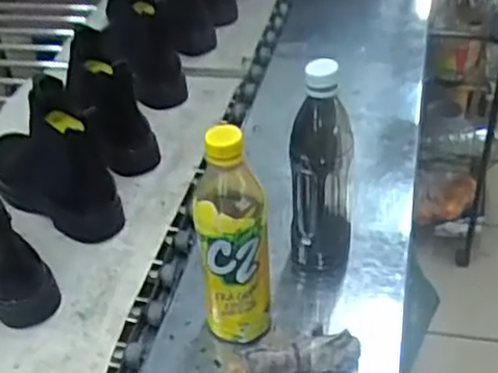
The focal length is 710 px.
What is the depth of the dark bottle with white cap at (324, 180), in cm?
67.4
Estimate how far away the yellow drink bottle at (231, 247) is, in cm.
61.1
